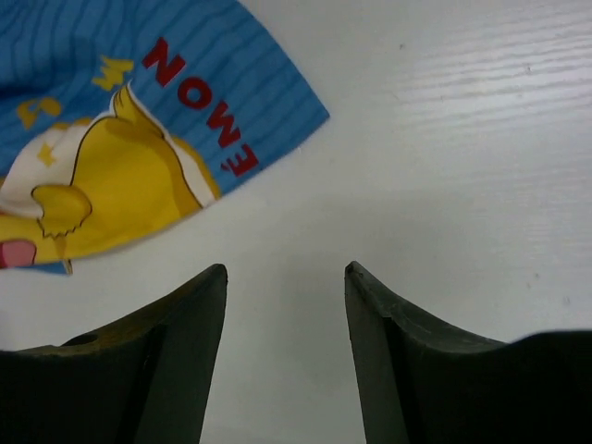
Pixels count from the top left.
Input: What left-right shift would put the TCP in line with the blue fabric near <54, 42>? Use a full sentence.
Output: The side offset from the fingertips to the blue fabric near <54, 42> works out to 16.0 cm to the left.
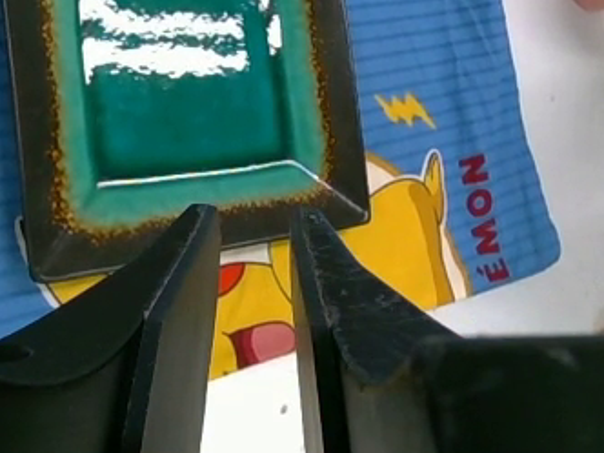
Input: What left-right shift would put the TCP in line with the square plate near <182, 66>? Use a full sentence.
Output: The side offset from the fingertips to the square plate near <182, 66> works out to 4.8 cm to the left.
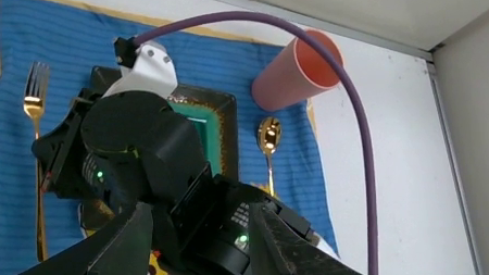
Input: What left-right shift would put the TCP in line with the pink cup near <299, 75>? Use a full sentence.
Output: The side offset from the fingertips to the pink cup near <299, 75> works out to 11.8 cm to the right.
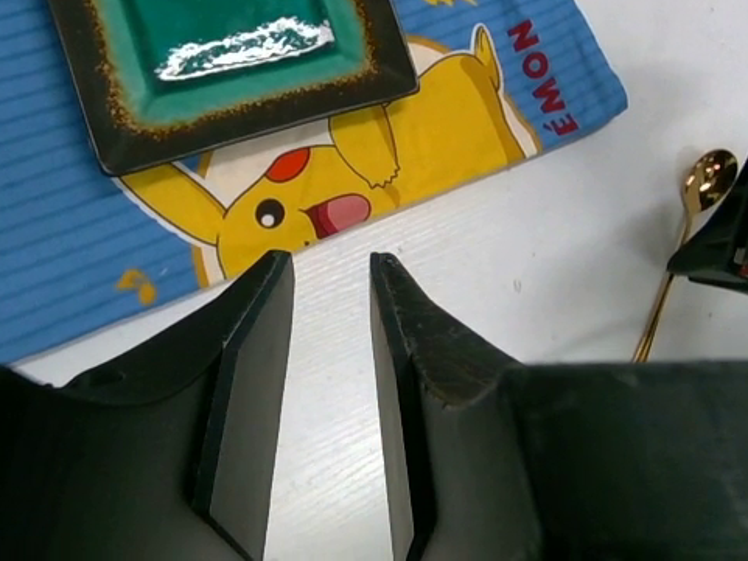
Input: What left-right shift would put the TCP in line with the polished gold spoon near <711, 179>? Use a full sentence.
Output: The side offset from the fingertips to the polished gold spoon near <711, 179> works out to 29.7 cm to the right.
